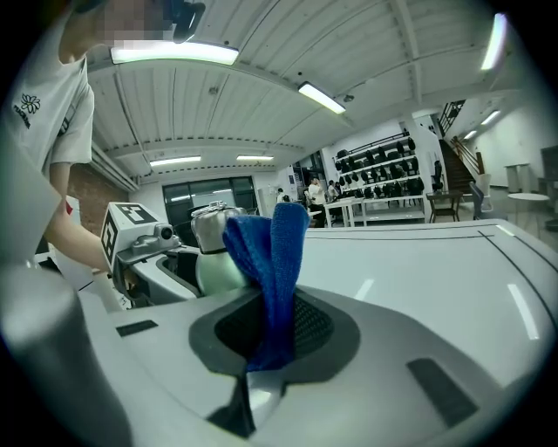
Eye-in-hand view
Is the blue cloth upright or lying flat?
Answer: Upright
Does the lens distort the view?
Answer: Yes, a strong fisheye curve
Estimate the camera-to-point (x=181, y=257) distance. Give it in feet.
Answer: 0.5
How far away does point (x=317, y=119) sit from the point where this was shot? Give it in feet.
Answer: 8.8
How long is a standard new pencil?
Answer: About 19 cm
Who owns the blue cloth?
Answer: Can't tell from the photo
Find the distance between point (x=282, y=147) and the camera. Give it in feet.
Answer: 12.7
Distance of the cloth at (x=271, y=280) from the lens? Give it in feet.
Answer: 0.3
